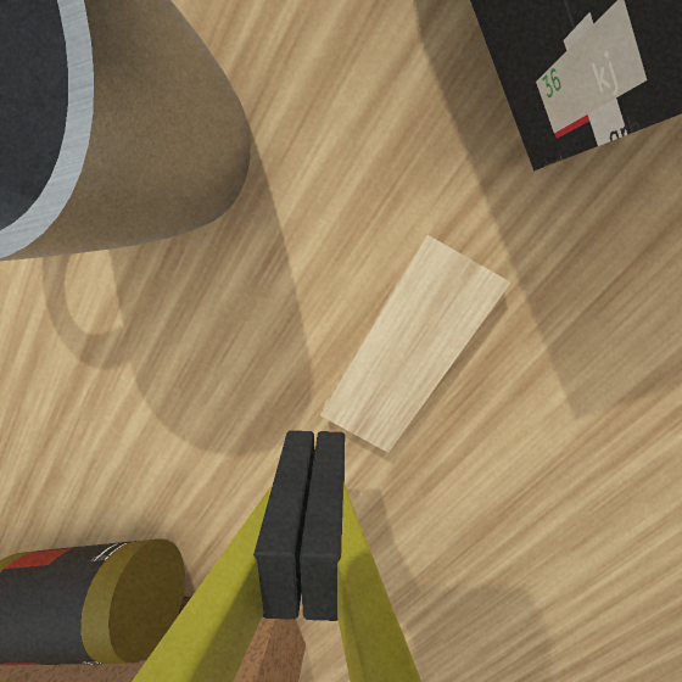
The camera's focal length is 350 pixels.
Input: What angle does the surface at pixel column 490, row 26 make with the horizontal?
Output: 90°
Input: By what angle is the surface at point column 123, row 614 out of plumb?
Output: 0°
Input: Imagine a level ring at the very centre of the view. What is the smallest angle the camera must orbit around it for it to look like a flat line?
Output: 70°
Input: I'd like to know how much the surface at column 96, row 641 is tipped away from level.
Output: 13°
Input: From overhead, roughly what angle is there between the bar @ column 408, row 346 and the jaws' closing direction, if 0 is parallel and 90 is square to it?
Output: 62°
